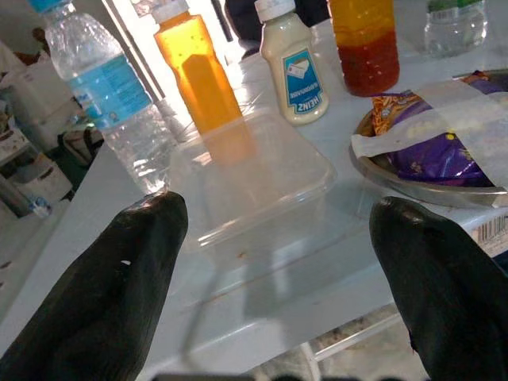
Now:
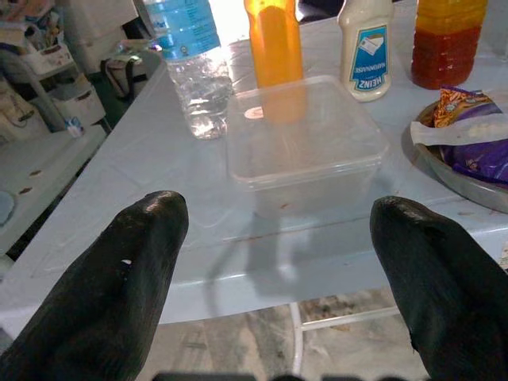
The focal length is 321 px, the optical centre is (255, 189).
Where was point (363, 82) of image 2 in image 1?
[301, 105]
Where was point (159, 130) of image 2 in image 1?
[114, 197]
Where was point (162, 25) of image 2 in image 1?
[85, 97]
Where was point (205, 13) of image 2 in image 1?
[127, 77]
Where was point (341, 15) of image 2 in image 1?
[263, 48]
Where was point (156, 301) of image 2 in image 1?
on the gripper
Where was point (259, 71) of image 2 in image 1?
[196, 118]
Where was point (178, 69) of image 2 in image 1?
[112, 136]
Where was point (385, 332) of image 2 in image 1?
[400, 339]
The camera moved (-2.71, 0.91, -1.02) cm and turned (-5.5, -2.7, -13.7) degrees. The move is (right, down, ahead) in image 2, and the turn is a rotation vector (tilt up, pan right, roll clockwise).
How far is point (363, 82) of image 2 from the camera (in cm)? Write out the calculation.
In image 1: (301, 105)
Lens distortion: small
With the camera's turn undone = (301, 105) rotated by (5.5, 2.7, 13.7) degrees = (341, 86)
Shift in x = 341 - 363 = -22 px
Pixels from centre = 341 - 255 = 86 px
Depth = (focal length * move right - pixels from centre * move ahead) / shift = (321 * (-2.71) - 86 * (-1.02)) / (-22) = (-869.91 - (-87.72)) / (-22) = -782.19 / (-22) = 35.6 cm
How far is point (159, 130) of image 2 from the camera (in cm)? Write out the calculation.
In image 1: (114, 197)
Lens distortion: small
With the camera's turn undone = (114, 197) rotated by (5.5, 2.7, 13.7) degrees = (136, 135)
Shift in x = 136 - 159 = -23 px
Pixels from centre = 136 - 255 = -119 px
Depth = (focal length * move right - pixels from centre * move ahead) / shift = (321 * (-2.71) - (-119) * (-1.02)) / (-23) = (-869.91 - 121.38) / (-23) = -991.29 / (-23) = 43.1 cm
